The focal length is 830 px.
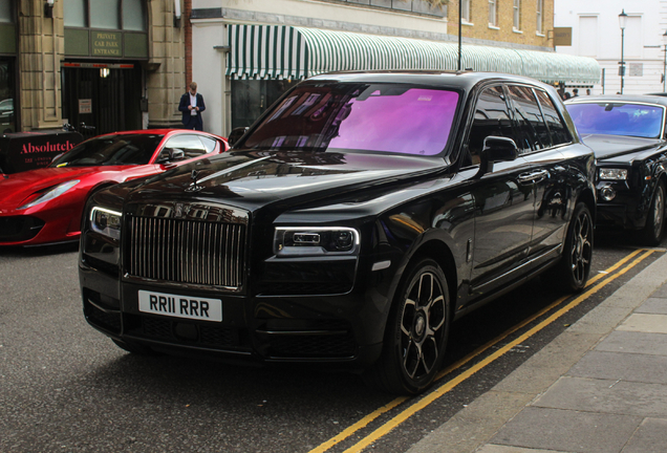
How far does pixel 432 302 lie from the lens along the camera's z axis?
4.62 m

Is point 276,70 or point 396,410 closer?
point 396,410

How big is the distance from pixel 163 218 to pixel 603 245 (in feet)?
23.9

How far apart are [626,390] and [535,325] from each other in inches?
69.4

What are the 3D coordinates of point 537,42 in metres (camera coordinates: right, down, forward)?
(10.43, -9.41, 42.50)

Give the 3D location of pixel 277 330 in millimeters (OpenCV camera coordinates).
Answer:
(-269, 499, 3979)

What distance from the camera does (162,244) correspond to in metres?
4.14

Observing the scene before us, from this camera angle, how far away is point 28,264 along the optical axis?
880cm

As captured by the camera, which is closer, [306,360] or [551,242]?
[306,360]

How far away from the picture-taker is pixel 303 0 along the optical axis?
24750mm

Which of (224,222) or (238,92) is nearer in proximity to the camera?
(224,222)

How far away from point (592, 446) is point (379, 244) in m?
1.32

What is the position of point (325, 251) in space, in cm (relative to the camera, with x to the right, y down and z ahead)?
(-4, 12, 396)

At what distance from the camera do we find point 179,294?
409 centimetres

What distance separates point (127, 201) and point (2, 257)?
18.5ft

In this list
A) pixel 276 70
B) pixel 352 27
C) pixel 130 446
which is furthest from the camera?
pixel 352 27

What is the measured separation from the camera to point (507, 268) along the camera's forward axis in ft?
18.3

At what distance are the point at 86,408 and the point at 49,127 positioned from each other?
1500 centimetres

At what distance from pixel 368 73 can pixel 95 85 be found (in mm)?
16010

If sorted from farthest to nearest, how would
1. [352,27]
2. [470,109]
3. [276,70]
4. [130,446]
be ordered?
[352,27], [276,70], [470,109], [130,446]

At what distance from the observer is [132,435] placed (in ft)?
12.9

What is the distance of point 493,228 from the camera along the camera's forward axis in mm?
5254

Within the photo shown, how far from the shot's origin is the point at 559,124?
6.97 meters
